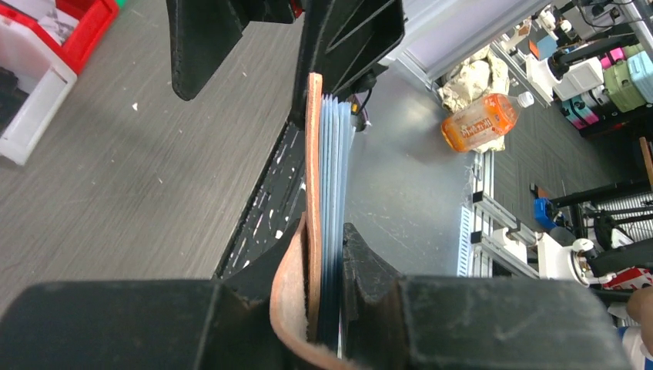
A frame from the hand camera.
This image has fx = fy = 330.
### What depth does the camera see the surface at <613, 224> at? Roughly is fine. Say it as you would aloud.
three thousand seventy-one millimetres

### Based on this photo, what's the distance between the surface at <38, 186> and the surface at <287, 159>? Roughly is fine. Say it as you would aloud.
three hundred nineteen millimetres

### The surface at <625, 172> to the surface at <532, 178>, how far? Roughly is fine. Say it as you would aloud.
three thousand two hundred thirty-five millimetres

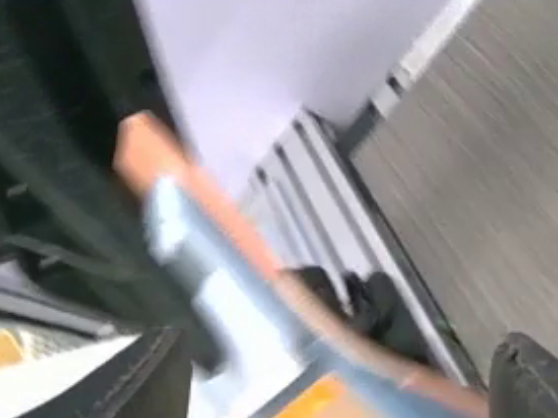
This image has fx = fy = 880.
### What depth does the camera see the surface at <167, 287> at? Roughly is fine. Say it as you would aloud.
two hundred forty-eight millimetres

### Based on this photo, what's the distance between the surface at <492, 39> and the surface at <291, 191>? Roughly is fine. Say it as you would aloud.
two hundred thirty-two millimetres

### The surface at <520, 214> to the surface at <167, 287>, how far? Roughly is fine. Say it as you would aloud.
three hundred seventy-eight millimetres

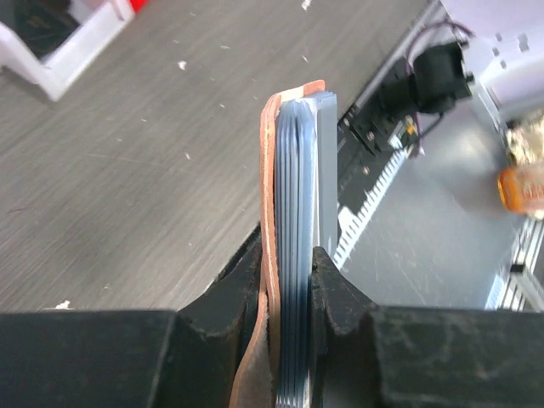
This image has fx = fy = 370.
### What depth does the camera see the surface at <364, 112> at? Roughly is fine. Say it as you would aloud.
five hundred sixty-three millimetres

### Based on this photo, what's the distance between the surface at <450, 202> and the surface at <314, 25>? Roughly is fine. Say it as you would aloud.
three hundred ninety-three millimetres

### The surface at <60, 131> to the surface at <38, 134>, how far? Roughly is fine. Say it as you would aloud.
eighteen millimetres

